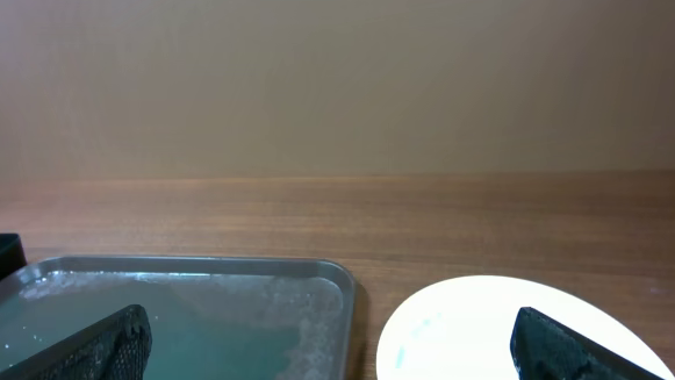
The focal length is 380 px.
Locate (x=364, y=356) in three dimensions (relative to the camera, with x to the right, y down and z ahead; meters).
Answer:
(0.022, 0.135, 0.308)

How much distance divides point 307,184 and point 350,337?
1.114 ft

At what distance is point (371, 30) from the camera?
52.4 centimetres

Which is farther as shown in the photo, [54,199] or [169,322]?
[54,199]

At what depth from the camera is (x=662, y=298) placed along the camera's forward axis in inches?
13.34

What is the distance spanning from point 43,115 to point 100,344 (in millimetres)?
784

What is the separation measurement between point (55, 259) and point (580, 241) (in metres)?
0.62

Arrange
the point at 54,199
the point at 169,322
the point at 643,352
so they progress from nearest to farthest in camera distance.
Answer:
the point at 643,352 < the point at 169,322 < the point at 54,199

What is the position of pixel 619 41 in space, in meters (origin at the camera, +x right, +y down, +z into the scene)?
(0.367, -0.194, 0.489)

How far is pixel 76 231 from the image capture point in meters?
0.54

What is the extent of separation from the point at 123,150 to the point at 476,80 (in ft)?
2.00

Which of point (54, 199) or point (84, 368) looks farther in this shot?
point (54, 199)

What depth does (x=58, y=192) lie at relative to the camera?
2.228 feet

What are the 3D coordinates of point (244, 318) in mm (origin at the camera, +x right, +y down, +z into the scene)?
(-87, 121, 352)

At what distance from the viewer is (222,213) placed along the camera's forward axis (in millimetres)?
552

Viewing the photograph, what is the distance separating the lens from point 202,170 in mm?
672

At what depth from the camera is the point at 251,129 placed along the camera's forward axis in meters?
0.62

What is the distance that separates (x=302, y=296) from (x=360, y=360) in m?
0.09

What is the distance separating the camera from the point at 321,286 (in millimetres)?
386

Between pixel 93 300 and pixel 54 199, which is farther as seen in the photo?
pixel 54 199

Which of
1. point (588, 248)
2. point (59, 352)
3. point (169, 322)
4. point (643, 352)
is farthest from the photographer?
point (588, 248)

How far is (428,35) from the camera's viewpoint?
0.52 meters

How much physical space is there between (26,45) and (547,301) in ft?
2.69
